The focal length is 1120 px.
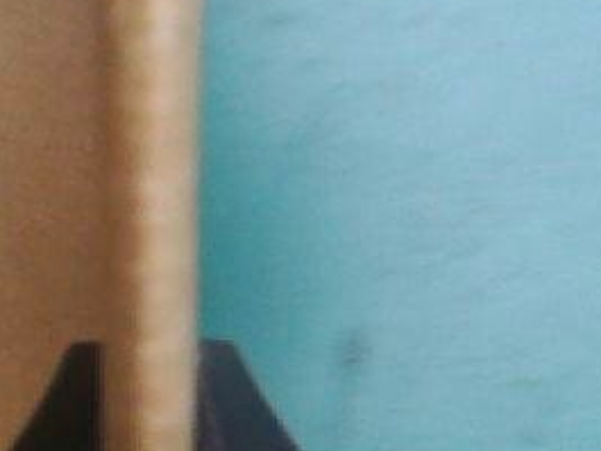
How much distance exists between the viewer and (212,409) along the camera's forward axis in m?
0.103

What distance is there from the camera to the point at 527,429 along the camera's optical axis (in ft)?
0.889

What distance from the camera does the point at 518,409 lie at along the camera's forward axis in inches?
10.63

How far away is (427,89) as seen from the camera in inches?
10.08

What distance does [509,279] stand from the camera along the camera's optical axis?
265mm

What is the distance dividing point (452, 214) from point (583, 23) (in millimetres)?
51

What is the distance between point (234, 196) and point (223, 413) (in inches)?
6.07

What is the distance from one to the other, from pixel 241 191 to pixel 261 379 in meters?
0.044

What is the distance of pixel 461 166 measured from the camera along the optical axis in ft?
0.852

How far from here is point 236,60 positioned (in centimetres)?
25.1

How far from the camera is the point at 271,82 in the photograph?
252 mm

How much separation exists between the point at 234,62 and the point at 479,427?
10.0 centimetres

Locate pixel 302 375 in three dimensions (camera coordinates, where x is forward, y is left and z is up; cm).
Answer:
(26.4, 0.0, -3.4)

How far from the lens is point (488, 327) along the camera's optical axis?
0.874 ft

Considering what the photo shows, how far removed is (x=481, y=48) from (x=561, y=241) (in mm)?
47

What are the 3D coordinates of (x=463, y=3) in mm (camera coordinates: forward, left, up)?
(254, -36, 49)

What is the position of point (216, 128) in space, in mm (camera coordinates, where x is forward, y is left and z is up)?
(253, 19, 22)
